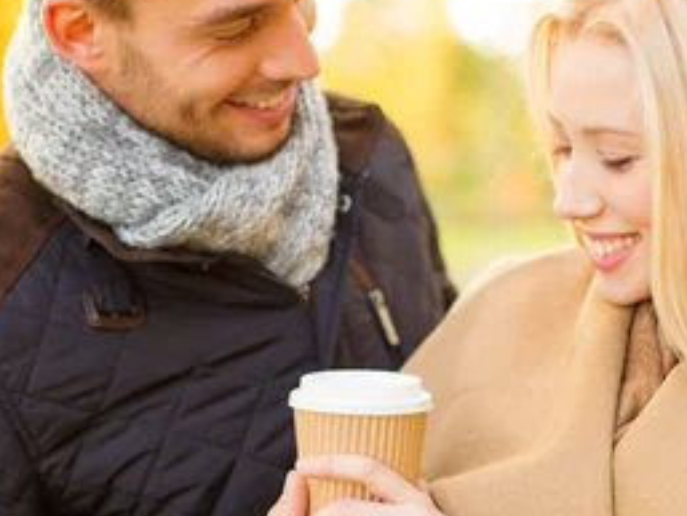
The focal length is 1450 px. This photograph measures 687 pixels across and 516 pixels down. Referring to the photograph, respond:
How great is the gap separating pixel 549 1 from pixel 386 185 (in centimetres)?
59

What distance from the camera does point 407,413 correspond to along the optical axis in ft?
6.57

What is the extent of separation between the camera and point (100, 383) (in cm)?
228

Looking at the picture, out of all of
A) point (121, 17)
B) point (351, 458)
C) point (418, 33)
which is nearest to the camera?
point (351, 458)

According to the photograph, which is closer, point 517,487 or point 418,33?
point 517,487

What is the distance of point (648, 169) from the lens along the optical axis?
6.93 feet

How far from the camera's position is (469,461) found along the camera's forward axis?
2307 mm

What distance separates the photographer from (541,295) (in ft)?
8.12

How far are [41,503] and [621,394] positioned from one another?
3.03ft

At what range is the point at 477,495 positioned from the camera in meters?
2.15

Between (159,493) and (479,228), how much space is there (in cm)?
2124

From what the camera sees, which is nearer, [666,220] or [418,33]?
[666,220]

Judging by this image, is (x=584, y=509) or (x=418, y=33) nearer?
(x=584, y=509)

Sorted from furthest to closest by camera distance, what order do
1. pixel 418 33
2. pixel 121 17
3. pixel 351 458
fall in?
1. pixel 418 33
2. pixel 121 17
3. pixel 351 458

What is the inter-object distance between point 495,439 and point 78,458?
2.15 ft

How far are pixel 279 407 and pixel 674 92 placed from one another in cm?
83

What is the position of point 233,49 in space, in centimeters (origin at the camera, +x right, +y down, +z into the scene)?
(-17, -33, 233)

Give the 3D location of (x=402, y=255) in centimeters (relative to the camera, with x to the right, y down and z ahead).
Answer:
(11, 0, 274)

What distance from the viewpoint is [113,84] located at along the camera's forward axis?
7.80ft

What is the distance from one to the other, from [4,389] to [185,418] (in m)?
0.29

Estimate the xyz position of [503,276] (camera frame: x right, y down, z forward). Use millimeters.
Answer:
(283, 33, 2540)

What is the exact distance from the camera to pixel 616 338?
87.9 inches

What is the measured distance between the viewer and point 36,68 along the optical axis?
240 cm
